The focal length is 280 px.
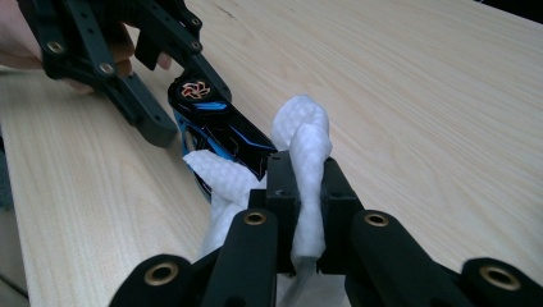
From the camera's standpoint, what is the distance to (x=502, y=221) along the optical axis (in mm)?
181

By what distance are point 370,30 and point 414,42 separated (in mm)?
55

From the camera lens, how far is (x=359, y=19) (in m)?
0.37

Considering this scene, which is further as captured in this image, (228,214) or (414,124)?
(414,124)

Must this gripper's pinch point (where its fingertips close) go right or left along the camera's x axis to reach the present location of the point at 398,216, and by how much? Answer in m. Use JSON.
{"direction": "right", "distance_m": 0.075}

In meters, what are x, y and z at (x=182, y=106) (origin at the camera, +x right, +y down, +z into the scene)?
(-0.050, -0.026, 0.158)

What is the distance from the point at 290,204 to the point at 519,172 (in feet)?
0.74

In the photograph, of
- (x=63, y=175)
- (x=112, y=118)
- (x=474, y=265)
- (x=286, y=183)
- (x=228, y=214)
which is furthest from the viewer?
(x=112, y=118)

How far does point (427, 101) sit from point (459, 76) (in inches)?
2.65

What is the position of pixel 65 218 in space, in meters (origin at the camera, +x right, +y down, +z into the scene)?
(-0.131, 0.042, 0.177)

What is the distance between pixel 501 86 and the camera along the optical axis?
280 millimetres

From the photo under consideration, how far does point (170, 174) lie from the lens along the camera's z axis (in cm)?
20.1

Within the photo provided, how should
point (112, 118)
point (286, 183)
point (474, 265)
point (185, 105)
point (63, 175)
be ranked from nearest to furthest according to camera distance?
point (474, 265) → point (286, 183) → point (185, 105) → point (63, 175) → point (112, 118)

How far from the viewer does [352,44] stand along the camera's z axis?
329mm

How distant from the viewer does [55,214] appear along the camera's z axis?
0.18m

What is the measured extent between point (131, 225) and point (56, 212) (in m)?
0.05

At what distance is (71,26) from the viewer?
0.15m

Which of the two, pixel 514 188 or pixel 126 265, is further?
pixel 514 188

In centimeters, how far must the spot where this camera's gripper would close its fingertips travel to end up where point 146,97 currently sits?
9.1

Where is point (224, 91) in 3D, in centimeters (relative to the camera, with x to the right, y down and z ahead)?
(-3.0, -4.0, 17.8)

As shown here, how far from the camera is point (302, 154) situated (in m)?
0.09

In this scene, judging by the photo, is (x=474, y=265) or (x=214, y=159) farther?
(x=214, y=159)

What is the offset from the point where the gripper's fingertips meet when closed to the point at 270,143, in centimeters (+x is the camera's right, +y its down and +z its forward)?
(-0.9, -1.1, 2.5)

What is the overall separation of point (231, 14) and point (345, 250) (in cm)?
37.7

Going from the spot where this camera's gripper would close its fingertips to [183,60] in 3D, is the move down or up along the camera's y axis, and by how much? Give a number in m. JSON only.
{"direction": "up", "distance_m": 0.068}

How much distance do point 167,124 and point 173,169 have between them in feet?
0.20

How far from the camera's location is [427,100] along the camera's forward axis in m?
0.26
